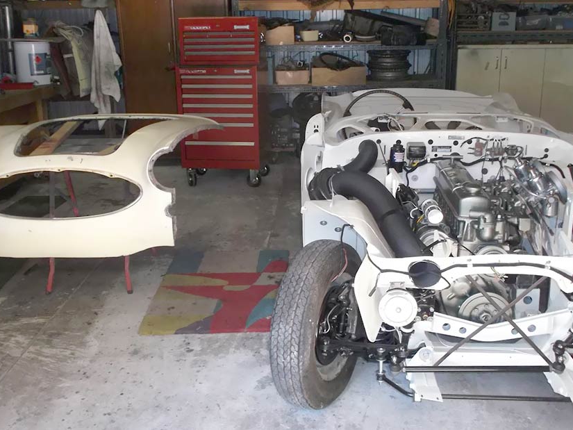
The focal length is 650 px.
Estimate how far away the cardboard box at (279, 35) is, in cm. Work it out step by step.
Endpoints: (264, 36), (295, 34)
Actual span ≈ 27.7 cm
Span in pixels = √((295 - 264)² + (36 - 34)²) = 31 px
Depth = focal length × actual span / span in pixels = 650 × 27.7 / 31 = 580.8 cm
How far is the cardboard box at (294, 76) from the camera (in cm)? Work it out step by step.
Endpoints: (275, 78), (309, 77)
Actual span ≈ 31.4 cm
Span in pixels = √((309 - 275)² + (78 - 77)²) = 34 px
Depth = focal length × actual span / span in pixels = 650 × 31.4 / 34 = 600.3 cm
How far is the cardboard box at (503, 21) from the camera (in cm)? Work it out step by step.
Endpoints: (490, 21), (516, 21)
Actual span ≈ 23.7 cm
Span in pixels = 516 - 490 = 26 px
Depth = focal length × actual span / span in pixels = 650 × 23.7 / 26 = 592.5 cm
